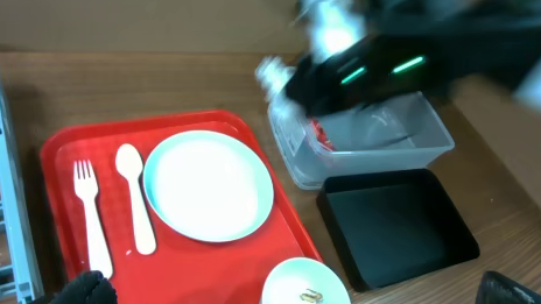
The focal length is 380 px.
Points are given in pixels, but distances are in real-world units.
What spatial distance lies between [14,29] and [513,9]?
0.618 m

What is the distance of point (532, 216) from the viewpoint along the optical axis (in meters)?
0.805

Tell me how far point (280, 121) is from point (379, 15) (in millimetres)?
356

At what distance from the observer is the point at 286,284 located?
496 millimetres

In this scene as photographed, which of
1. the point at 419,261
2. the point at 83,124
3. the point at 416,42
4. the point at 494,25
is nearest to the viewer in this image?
the point at 494,25

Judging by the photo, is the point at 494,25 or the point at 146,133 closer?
the point at 494,25

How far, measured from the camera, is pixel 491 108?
2.930ft

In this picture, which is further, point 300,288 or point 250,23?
point 250,23

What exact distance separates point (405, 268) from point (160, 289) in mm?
374

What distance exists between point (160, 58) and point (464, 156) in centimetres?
68.7

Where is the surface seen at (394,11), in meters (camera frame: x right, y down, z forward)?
(0.098, -0.111, 0.291)

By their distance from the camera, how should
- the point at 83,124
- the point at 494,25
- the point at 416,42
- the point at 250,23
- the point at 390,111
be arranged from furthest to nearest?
the point at 390,111
the point at 250,23
the point at 83,124
the point at 416,42
the point at 494,25

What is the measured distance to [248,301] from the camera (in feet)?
1.553

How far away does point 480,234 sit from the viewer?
706mm

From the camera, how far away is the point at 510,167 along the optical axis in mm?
877

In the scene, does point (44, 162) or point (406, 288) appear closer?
point (44, 162)

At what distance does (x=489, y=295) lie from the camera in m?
0.085

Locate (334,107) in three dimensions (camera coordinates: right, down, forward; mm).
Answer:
(64, -44, 374)

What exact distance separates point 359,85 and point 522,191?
0.749 m

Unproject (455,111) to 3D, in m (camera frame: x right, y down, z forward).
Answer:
(0.483, -0.107, 0.956)

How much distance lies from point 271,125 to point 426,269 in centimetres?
35.9

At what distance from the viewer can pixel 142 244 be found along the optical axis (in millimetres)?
466

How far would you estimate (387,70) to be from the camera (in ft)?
0.984
